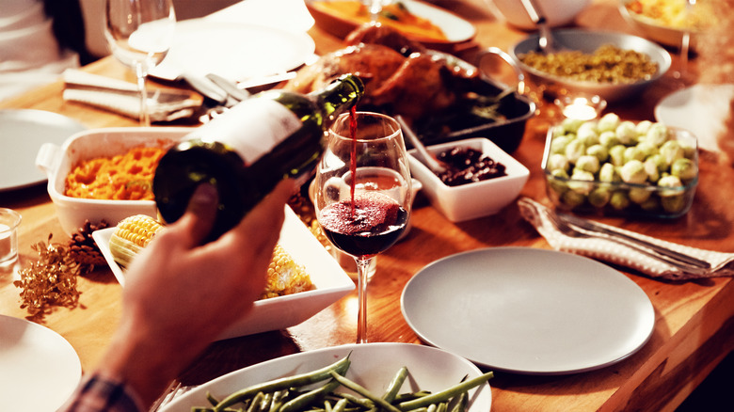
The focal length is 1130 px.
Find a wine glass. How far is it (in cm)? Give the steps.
Pixel: (364, 193)
Opposite edges: (360, 341), (364, 112)
Apparent size = √((364 − 360)² + (341 − 112)²) = 229 px
Actual size ≈ 23.1 cm
Distance = focal length × actual size ÷ apparent size = 1130 × 23.1 ÷ 229 = 114.0 cm
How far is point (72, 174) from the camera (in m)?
1.411
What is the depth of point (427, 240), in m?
1.411
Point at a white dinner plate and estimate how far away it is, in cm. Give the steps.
Pixel: (529, 309)
Opposite edges: (401, 298), (653, 323)
Apparent size = √((653 − 401)² + (323 − 298)²) = 253 px
Actual size ≈ 28.3 cm
Distance = focal length × actual size ÷ apparent size = 1130 × 28.3 ÷ 253 = 126.4 cm
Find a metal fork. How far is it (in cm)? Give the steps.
Pixel: (625, 242)
Opposite edges: (548, 217), (704, 270)
Apparent size = √((704 − 548)² + (270 − 217)²) = 165 px
Actual size ≈ 20.3 cm
Distance = focal length × actual size ÷ apparent size = 1130 × 20.3 ÷ 165 = 139.0 cm
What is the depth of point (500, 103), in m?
1.654
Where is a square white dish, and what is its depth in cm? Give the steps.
Pixel: (279, 305)
Opposite edges: (111, 269), (354, 286)
Apparent size = √((354 − 111)² + (286 − 269)²) = 244 px
Actual size ≈ 25.6 cm
Distance = focal length × actual size ÷ apparent size = 1130 × 25.6 ÷ 244 = 118.6 cm
